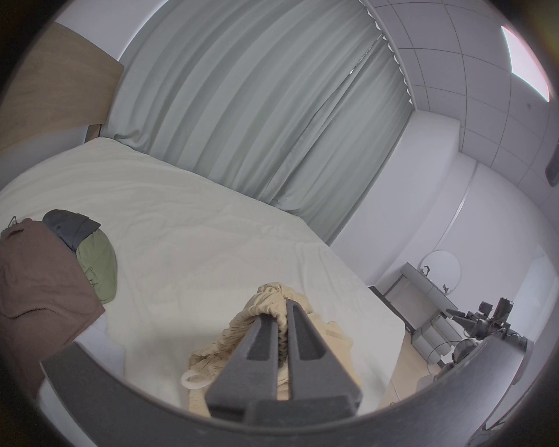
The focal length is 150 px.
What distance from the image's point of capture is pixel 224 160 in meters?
1.062

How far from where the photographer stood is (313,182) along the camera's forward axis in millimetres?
1516

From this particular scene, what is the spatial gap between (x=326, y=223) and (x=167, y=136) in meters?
1.917

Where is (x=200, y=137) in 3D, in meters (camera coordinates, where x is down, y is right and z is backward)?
(-0.603, -0.551, -0.894)

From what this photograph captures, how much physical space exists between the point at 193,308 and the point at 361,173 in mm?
2071

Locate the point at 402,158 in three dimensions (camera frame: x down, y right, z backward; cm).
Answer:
(-94.8, 178.1, -170.5)

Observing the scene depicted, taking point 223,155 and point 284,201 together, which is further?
point 284,201

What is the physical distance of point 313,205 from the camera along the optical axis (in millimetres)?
1713

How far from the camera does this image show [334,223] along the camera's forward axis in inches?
79.89

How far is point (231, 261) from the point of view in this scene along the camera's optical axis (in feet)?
1.531

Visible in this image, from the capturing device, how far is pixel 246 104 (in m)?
0.887

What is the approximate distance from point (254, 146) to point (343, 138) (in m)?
0.941

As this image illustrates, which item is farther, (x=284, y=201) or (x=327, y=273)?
(x=284, y=201)

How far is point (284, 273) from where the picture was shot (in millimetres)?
577

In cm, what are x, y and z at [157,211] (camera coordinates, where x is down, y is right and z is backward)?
(-4.4, -41.8, -43.2)

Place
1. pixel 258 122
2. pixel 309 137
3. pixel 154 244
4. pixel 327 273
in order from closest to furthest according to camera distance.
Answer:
pixel 154 244, pixel 327 273, pixel 258 122, pixel 309 137

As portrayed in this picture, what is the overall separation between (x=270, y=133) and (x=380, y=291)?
2545mm

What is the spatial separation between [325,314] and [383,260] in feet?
6.241

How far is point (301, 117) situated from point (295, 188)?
66.6 cm

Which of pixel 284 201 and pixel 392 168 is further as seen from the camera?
pixel 392 168

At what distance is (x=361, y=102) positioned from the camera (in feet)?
3.851

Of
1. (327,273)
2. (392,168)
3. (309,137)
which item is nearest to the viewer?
(327,273)

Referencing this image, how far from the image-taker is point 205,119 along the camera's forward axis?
0.830 meters
